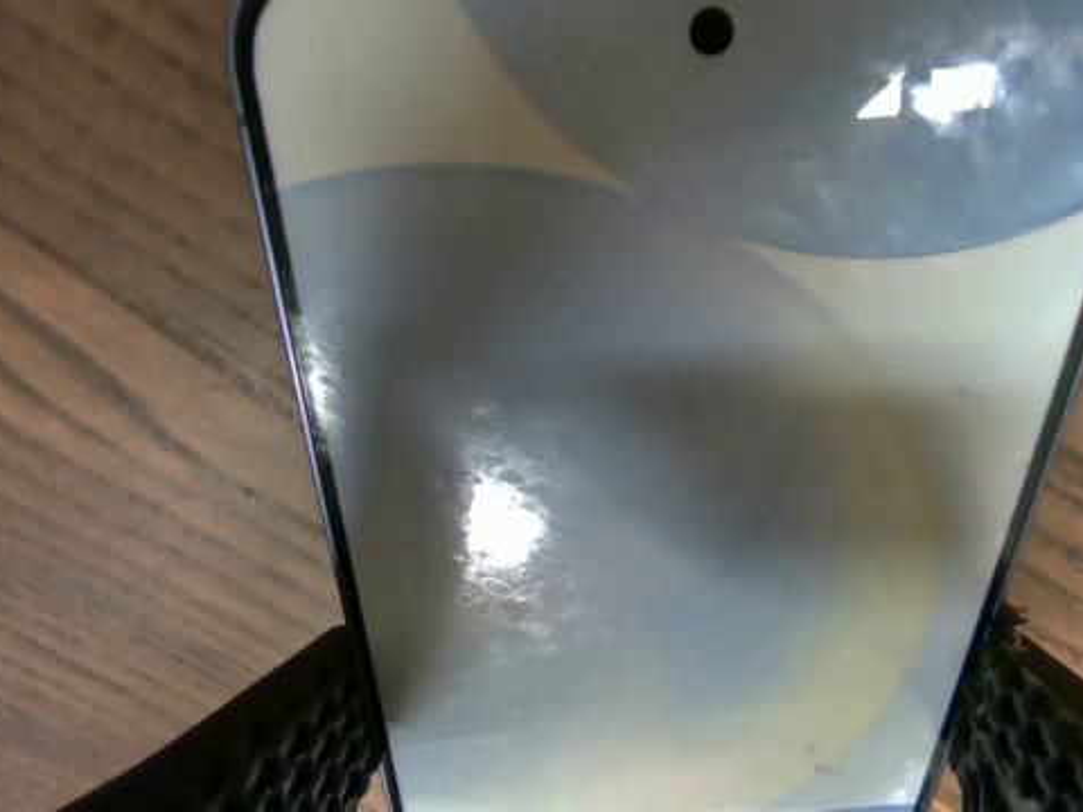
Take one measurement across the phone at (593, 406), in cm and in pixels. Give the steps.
Actual size ~ 7.5 cm
Opposite edges: (301, 406), (1068, 406)
Size in pixels = 1068 - 301 = 767 px
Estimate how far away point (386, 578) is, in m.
0.079
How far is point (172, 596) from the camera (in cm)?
9.7
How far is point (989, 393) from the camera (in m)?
0.069
